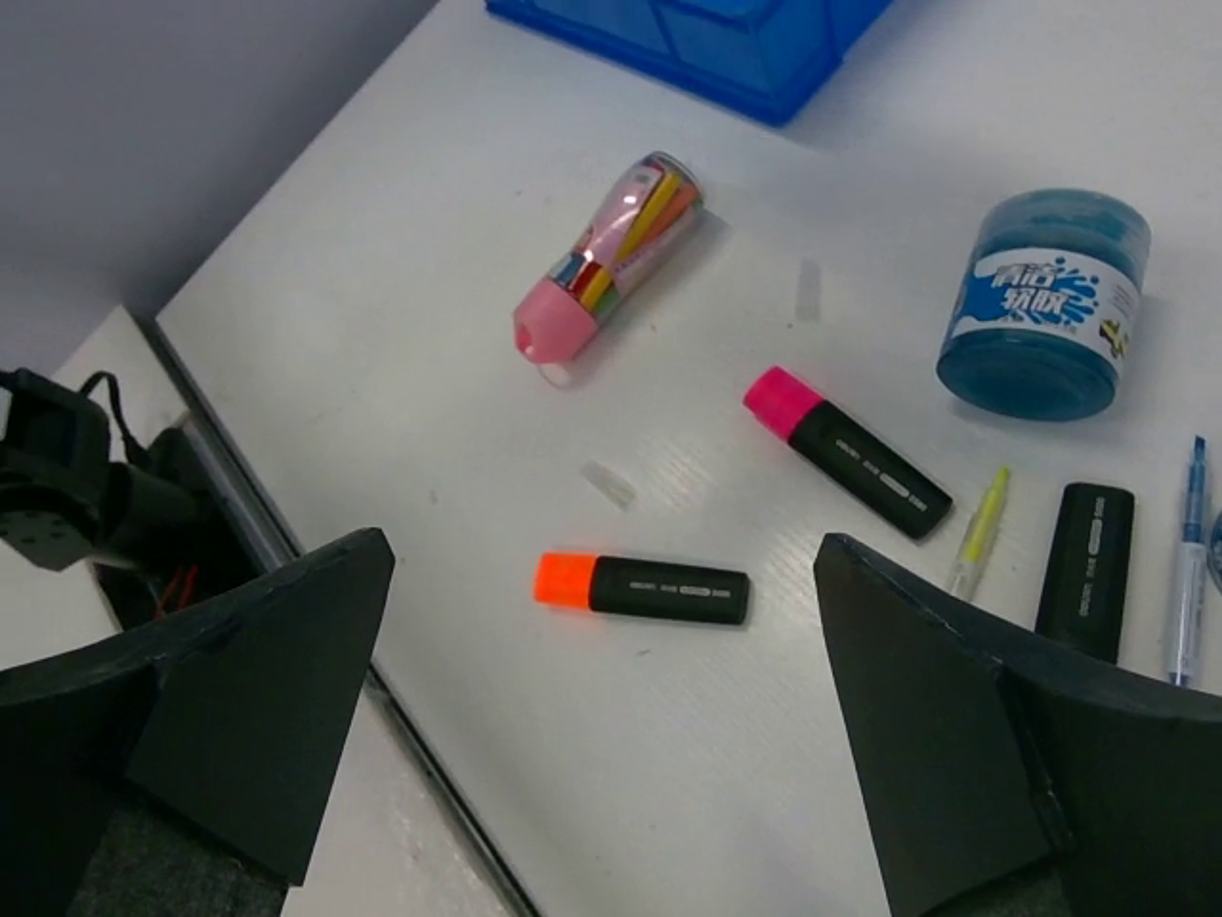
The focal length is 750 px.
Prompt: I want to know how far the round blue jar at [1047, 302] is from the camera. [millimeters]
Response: approx. 269 mm

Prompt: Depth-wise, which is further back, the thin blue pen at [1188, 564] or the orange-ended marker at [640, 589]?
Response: the orange-ended marker

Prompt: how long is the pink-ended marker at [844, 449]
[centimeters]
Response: approx. 10.5 cm

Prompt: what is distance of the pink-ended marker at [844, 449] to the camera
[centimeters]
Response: approx. 33.0 cm

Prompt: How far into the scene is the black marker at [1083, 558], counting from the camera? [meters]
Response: approx. 0.276 m

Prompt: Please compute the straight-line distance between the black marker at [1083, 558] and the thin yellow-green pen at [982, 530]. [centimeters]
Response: approx. 3.7 cm

